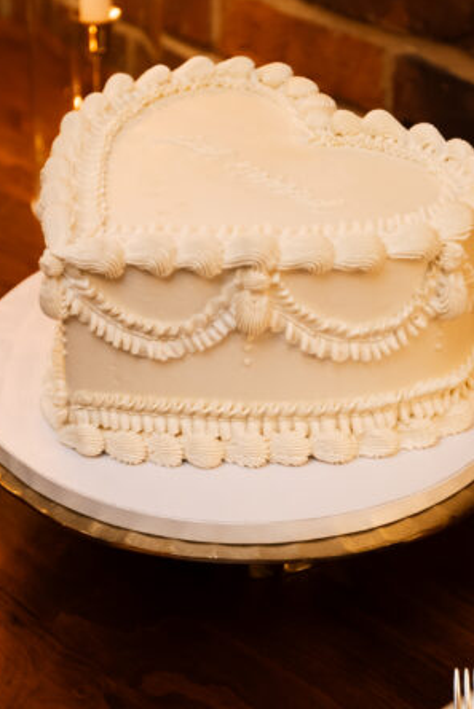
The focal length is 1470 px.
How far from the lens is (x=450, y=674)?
85 centimetres

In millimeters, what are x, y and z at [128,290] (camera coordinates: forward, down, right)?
(832, -36, -61)

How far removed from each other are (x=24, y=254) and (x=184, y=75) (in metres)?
0.27

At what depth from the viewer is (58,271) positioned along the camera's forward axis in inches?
33.1

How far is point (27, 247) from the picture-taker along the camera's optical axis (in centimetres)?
123

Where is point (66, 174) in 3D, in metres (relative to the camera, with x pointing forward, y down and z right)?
(0.90, -0.11, -0.10)

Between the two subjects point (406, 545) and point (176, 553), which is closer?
point (176, 553)

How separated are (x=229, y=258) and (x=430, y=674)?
27 centimetres

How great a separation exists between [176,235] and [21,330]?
192 millimetres

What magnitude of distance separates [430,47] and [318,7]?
14 cm

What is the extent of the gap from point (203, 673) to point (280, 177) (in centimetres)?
30

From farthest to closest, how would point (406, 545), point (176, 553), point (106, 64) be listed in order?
1. point (106, 64)
2. point (406, 545)
3. point (176, 553)

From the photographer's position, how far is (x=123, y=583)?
92 cm

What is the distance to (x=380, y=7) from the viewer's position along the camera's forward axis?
1339 mm

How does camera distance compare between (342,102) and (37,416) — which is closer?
(37,416)

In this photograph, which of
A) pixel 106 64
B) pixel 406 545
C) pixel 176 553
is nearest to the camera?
pixel 176 553

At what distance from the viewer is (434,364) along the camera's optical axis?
0.87 meters

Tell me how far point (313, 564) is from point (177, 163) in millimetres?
265

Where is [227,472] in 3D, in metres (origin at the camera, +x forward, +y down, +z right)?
(0.85, 0.07, -0.01)

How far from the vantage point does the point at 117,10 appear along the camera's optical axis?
49.2 inches

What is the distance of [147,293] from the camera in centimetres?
83

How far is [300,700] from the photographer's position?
838mm

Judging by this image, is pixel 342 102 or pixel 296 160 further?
pixel 342 102
